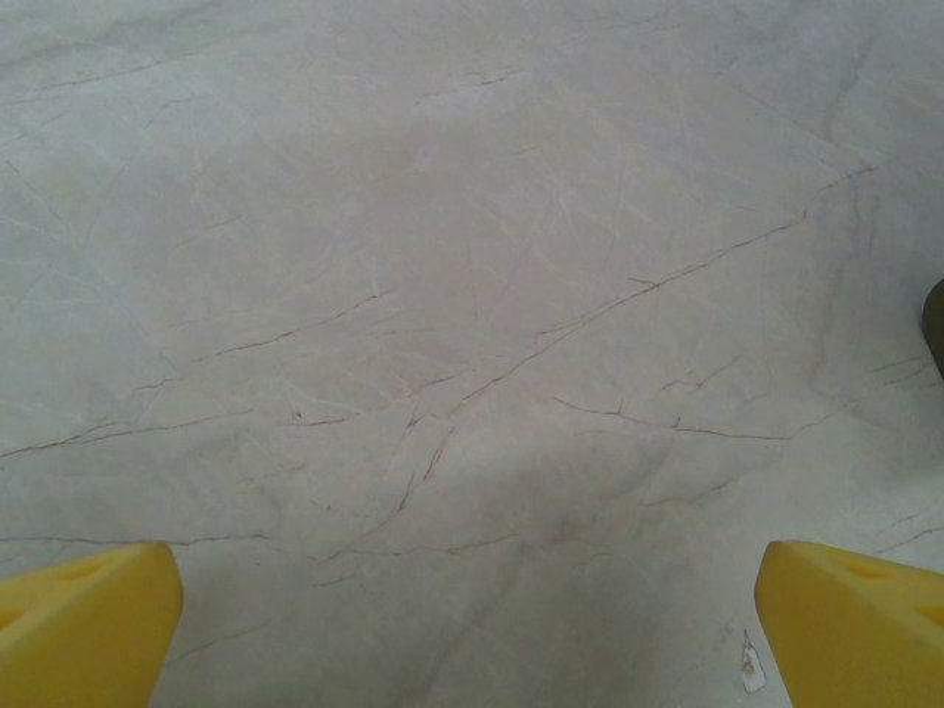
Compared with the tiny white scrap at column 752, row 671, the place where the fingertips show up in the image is higher.
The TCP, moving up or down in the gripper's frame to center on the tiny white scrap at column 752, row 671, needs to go 4.1 centimetres down.
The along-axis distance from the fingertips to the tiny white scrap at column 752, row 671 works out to 1.2 centimetres.
